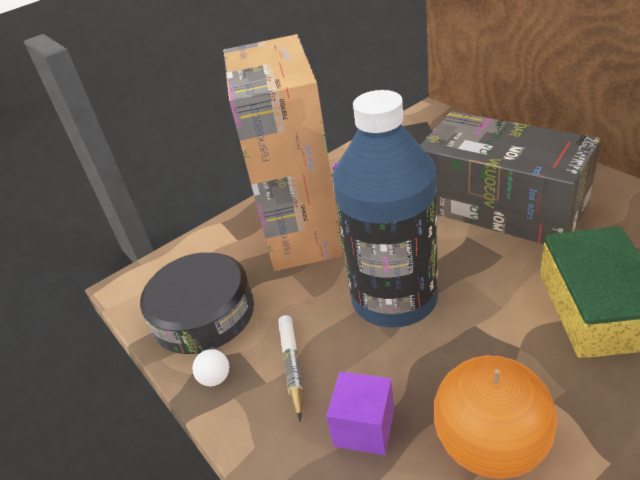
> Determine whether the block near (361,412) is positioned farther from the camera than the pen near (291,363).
No.
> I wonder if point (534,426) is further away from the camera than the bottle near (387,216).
No.
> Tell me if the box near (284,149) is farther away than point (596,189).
No.
